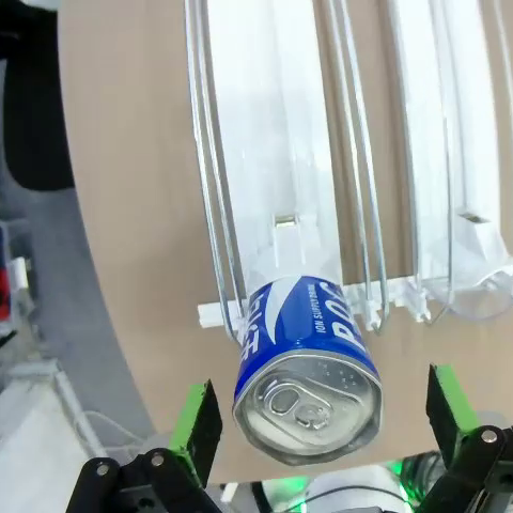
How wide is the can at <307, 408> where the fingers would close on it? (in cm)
Approx. 4.6 cm.
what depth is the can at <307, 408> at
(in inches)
Approx. 4.8 in.
